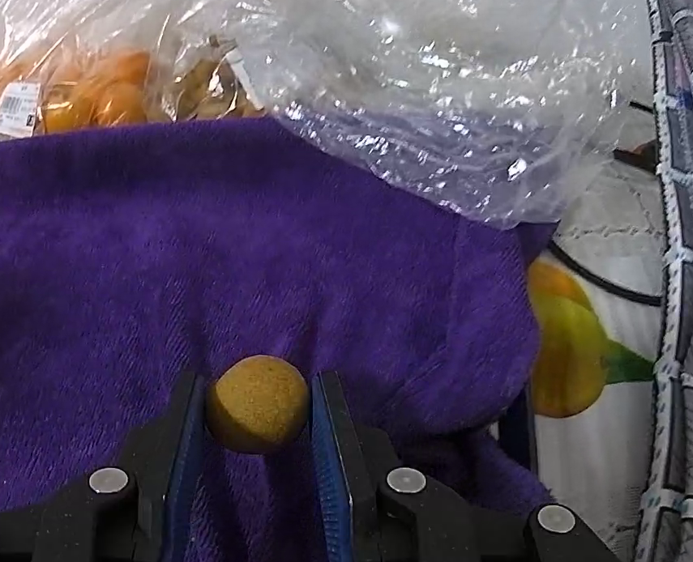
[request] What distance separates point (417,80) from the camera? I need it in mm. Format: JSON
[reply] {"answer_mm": 188}
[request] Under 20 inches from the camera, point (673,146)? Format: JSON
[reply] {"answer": true}
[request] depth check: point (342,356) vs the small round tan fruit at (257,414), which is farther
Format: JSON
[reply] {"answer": "point (342,356)"}
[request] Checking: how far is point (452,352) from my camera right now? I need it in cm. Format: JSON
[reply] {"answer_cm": 13.3}
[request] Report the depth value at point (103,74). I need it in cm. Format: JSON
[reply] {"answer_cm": 25.5}
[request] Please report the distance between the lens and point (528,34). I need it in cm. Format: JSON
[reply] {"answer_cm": 16.6}
